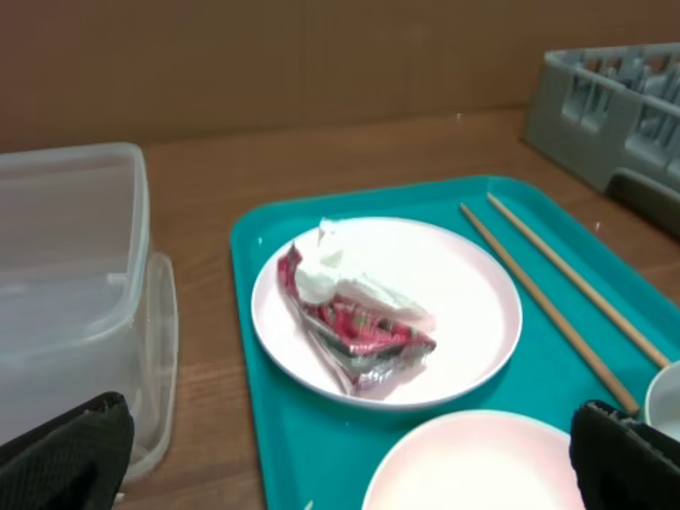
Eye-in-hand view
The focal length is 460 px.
depth from camera for pixel (187, 339) -> Somewhere near 31.9 centimetres.
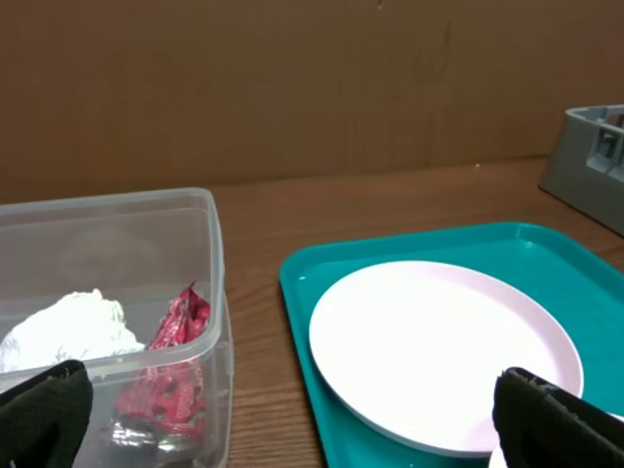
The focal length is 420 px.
depth from camera for pixel (433, 154) -> Somewhere near 64.6 centimetres.
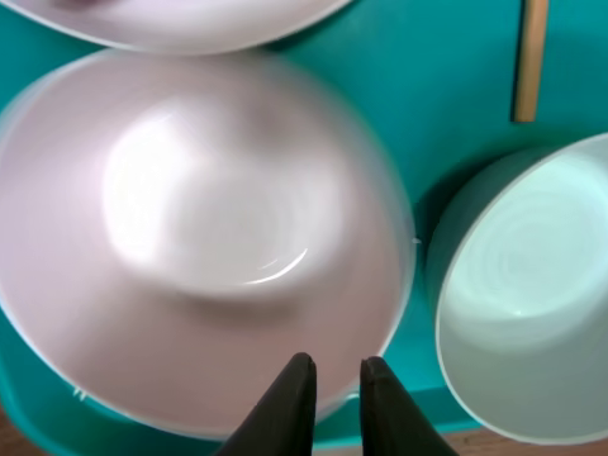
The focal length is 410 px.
depth from camera for pixel (468, 95) -> Somewhere near 15.3 centimetres.
